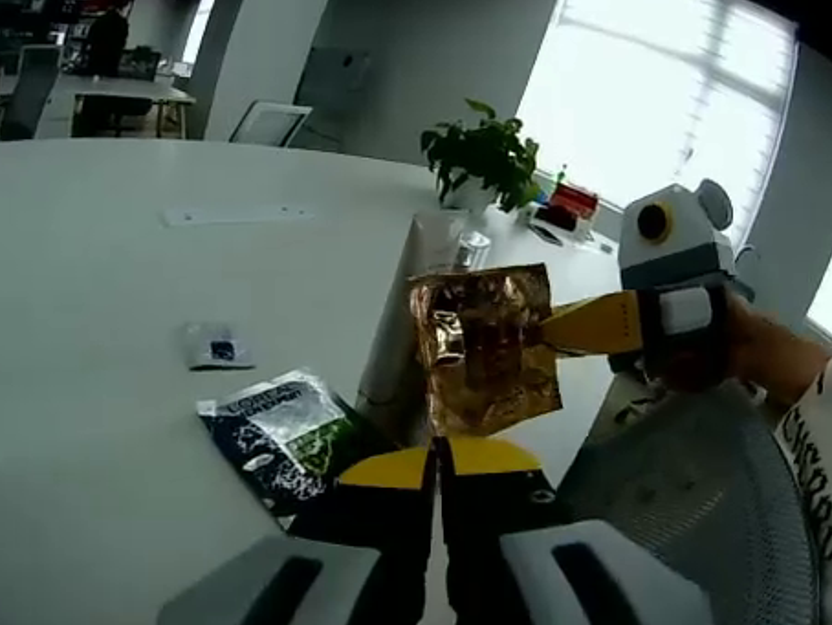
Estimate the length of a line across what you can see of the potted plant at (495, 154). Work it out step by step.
Real span: about 34.4 cm
Edge pixels: (426, 154), (536, 154)
Span in the image = 536 - 426 = 110 px
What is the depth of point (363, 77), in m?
3.181
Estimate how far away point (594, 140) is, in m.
2.305
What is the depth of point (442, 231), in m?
0.243
